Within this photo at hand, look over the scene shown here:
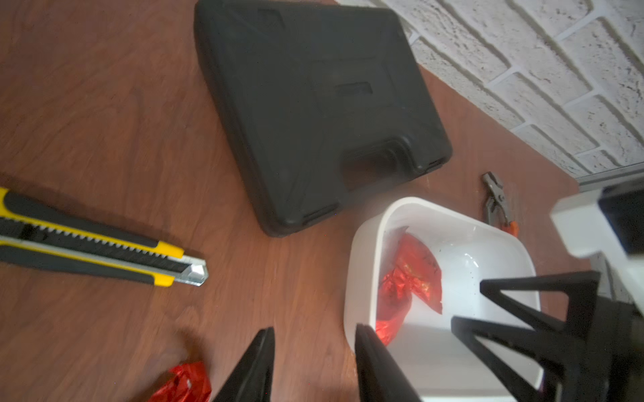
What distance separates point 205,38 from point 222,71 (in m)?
0.029

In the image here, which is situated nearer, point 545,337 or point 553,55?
point 545,337

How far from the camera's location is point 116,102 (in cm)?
19.7

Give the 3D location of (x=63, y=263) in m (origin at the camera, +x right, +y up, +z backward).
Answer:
(-0.173, -0.037, -0.153)

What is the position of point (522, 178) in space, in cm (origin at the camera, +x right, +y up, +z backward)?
(41.5, 5.3, -45.6)

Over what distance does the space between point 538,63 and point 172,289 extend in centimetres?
60.9

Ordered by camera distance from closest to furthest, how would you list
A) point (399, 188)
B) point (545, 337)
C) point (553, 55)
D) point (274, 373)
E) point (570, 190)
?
point (545, 337) → point (274, 373) → point (399, 188) → point (553, 55) → point (570, 190)

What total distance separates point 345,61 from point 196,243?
21.8 cm

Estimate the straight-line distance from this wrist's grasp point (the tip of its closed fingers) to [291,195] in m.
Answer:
0.101

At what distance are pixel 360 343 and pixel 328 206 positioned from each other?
0.376 ft

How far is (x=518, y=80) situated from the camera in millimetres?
415

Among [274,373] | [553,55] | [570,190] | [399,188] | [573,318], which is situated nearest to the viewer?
[573,318]

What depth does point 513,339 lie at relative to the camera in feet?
0.484

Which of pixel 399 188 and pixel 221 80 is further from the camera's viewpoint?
pixel 399 188

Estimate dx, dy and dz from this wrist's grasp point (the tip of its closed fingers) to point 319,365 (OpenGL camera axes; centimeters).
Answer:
(0.2, -9.6, -12.5)

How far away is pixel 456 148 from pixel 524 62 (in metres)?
0.180

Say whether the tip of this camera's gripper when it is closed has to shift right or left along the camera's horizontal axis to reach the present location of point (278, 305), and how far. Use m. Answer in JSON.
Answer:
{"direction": "left", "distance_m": 0.038}

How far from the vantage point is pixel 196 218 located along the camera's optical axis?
20.3 cm

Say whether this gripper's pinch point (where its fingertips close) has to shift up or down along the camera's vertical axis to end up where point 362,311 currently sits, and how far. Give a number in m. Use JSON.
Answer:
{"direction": "down", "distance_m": 0.034}

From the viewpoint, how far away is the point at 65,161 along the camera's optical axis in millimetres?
175

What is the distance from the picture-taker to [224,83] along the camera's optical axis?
6.91 inches

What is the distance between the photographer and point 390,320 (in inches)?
9.00

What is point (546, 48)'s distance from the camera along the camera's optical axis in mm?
362

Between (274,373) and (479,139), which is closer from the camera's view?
(274,373)

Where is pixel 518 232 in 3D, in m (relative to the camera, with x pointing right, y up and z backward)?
(0.366, -0.046, -0.409)

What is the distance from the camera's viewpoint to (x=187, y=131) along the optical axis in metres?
0.215

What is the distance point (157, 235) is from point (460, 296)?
363mm
